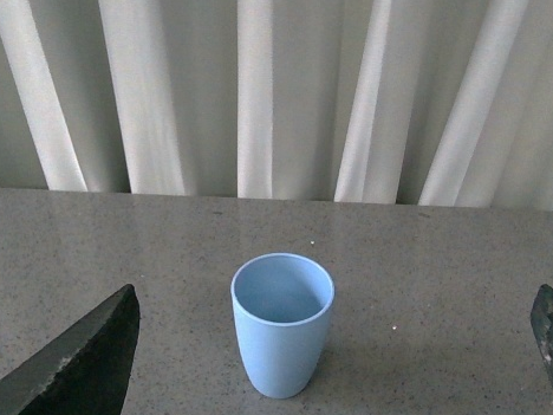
Find the difference in distance from the camera, the spot at x=18, y=169 versus the spot at x=47, y=397. I need it in inches. Digits only. -> 24.6
Find the difference in distance from the camera, the spot at x=464, y=195 versus the spot at x=422, y=267. I need it in inches. Digits only. -> 4.2
The spot at x=207, y=80 is how far from the camera? I need it in inches. Digits only. -> 23.4
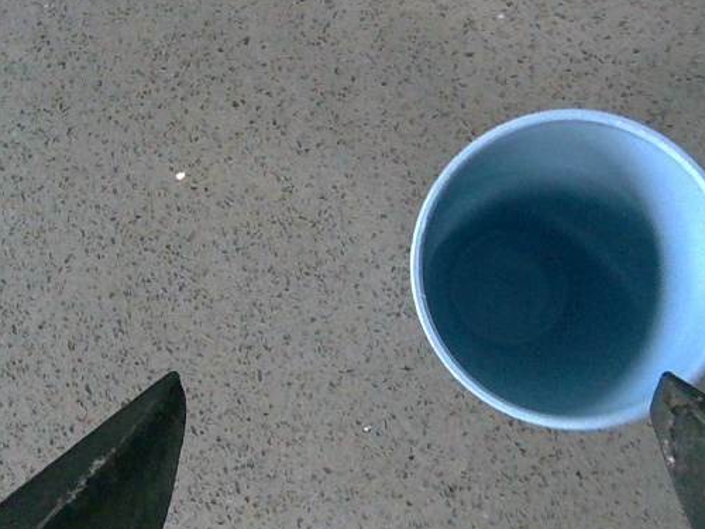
The spot at x=255, y=81 is how far from the camera? I need it in inches. Digits only. -> 10.5
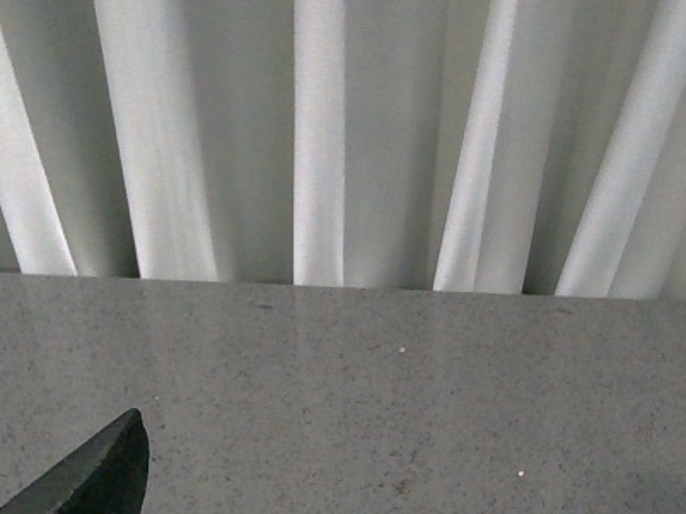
The spot at x=123, y=284 is how far from the camera? I need it in inches. Digits only. -> 25.9
